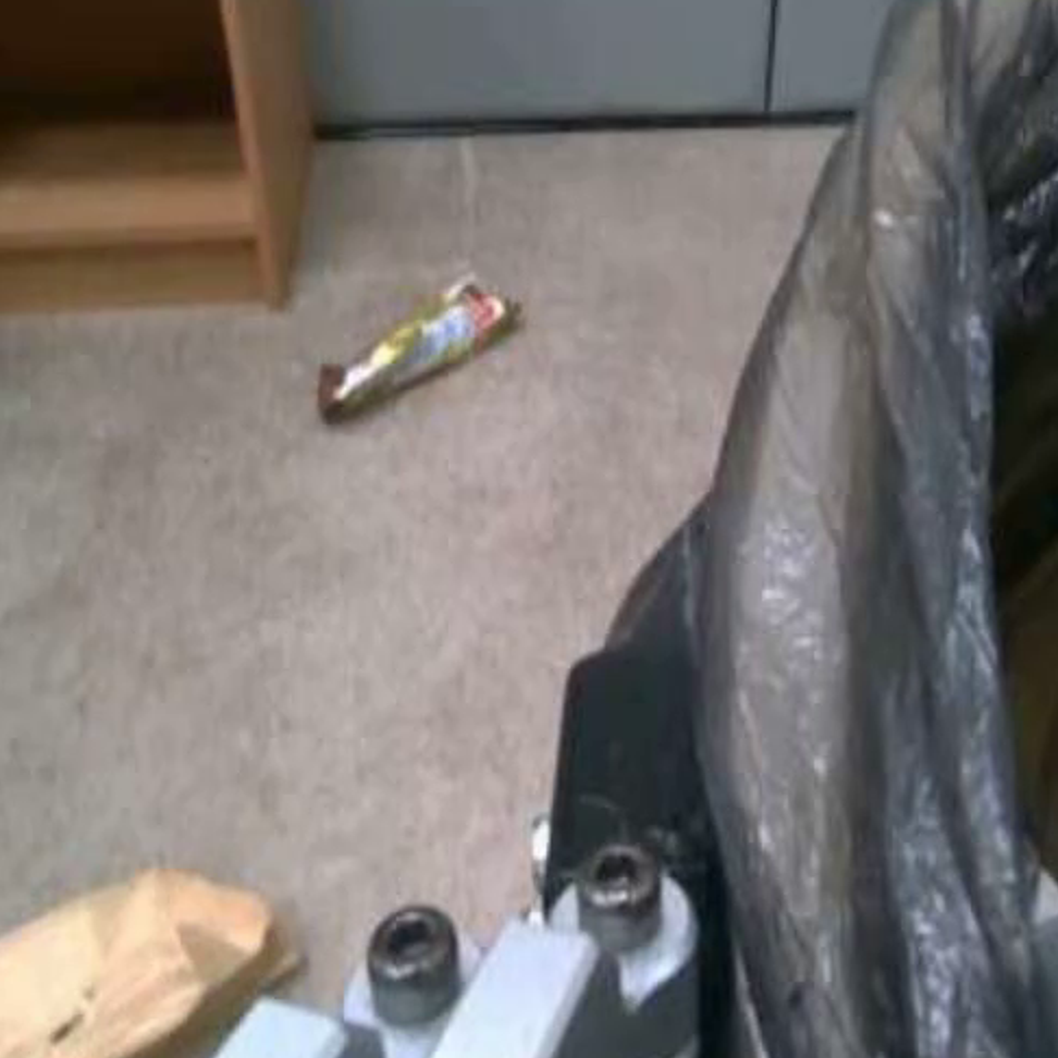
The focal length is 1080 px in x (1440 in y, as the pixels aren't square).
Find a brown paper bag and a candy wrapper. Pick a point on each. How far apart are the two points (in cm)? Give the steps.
Brown paper bag: at (16, 1041), depth ≈ 50.8 cm
Candy wrapper: at (451, 327), depth ≈ 98.2 cm
Gap across the image ≈ 36.2 cm
Depth gap = 98.2 − 50.8 = 47.4 cm
Straight-line distance = √(gap across the image² + depth gap²) = √(36.2² + 47.4²) = 59.6 cm
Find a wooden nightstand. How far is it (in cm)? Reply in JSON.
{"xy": [16, 11], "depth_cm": 114.0}
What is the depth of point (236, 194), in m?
1.028
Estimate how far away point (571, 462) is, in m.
0.906
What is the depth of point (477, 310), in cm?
100.3
